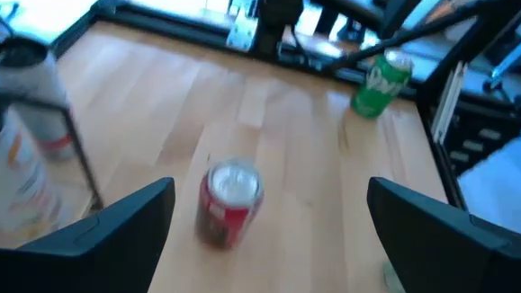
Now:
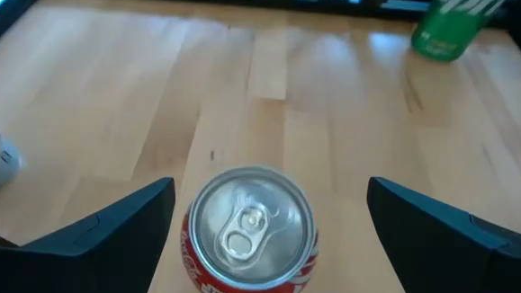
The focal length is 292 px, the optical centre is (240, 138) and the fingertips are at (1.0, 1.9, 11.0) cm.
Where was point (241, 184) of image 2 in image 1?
[230, 169]
